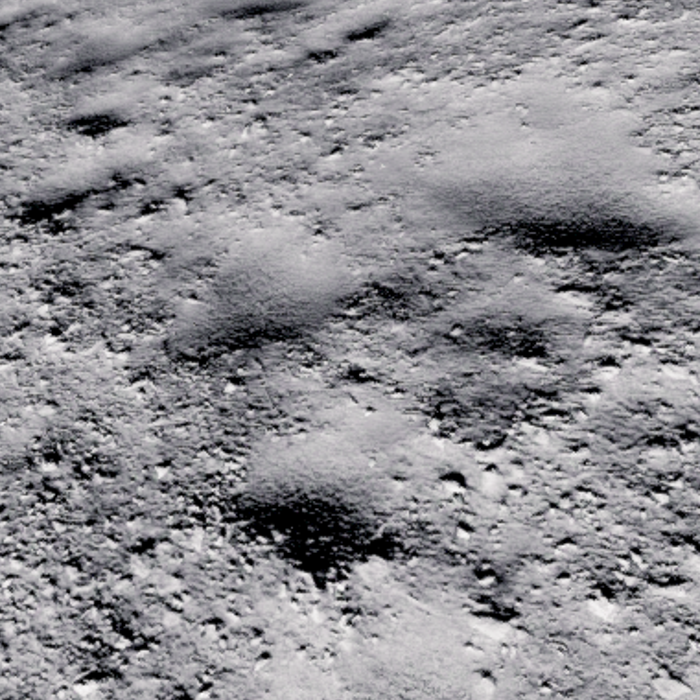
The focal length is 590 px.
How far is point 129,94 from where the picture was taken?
5.09m

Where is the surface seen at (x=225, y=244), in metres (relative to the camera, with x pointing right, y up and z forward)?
(-0.76, 0.63, 3.60)

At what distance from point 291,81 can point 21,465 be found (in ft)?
11.1

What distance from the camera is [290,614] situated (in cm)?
215

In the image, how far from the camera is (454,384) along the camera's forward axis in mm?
2628

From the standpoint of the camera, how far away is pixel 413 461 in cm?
243

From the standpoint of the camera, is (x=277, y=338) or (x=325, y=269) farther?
(x=325, y=269)

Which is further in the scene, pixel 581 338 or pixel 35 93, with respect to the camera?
pixel 35 93

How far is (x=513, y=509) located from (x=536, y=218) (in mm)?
1624

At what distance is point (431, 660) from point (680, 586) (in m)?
0.86

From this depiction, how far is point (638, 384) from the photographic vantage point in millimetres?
2438

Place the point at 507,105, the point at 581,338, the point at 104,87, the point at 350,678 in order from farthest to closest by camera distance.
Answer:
the point at 104,87 > the point at 507,105 > the point at 581,338 > the point at 350,678

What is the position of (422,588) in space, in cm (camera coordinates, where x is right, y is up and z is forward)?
(26, -87, 211)

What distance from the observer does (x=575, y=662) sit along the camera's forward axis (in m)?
1.87

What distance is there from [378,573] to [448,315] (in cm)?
128

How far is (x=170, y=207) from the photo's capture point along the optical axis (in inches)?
156

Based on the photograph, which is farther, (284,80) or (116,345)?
(284,80)

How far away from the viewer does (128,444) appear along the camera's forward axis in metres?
2.80

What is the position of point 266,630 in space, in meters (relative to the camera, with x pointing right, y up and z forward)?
(-0.31, -1.05, 2.13)

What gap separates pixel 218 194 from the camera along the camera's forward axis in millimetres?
3940

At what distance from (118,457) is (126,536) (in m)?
0.42

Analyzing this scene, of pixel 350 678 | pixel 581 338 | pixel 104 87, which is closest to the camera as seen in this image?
pixel 350 678

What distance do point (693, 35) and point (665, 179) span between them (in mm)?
1288
